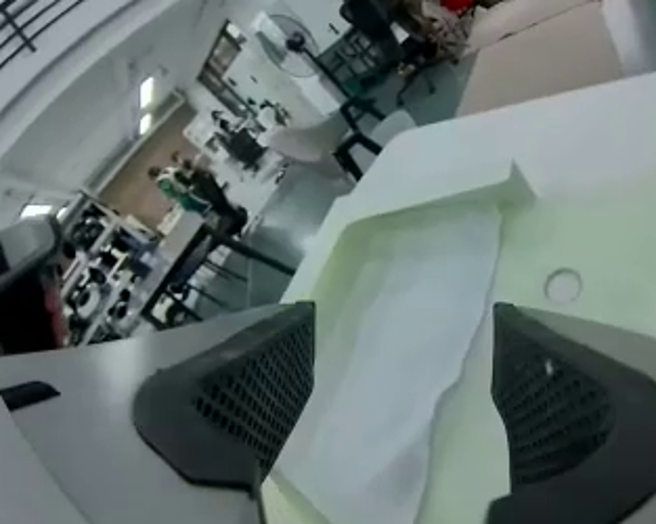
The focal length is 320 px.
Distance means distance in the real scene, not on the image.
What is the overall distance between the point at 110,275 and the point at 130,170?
10.814 feet

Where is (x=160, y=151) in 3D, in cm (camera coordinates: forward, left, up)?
(542.1, 312.0, 179.5)

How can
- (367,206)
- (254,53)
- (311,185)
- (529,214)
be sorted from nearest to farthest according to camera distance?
(529,214) → (367,206) → (311,185) → (254,53)

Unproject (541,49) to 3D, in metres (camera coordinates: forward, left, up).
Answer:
(1.371, -1.315, 1.257)

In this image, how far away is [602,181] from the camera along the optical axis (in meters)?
0.194

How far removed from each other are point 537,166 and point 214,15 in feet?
19.069

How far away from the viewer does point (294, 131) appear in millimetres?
1346

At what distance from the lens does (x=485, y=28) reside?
80.23 inches

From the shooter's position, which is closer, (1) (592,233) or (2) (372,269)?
(1) (592,233)

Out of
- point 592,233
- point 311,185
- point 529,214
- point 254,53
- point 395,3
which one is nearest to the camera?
point 592,233

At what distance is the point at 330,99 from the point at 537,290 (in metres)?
4.135

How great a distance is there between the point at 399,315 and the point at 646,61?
1677mm

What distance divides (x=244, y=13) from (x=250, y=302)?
13.485 ft

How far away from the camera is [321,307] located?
35.1 centimetres

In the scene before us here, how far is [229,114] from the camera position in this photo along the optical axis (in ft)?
18.056

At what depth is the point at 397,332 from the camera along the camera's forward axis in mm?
303

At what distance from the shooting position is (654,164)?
157mm

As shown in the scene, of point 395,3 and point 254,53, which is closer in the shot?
point 395,3

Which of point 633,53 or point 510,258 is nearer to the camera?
point 510,258

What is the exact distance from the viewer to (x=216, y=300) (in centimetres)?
296.1

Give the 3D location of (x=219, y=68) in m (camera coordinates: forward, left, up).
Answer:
(5.037, 2.142, 3.327)

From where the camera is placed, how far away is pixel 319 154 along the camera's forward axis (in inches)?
48.75

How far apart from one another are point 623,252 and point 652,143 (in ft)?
0.336
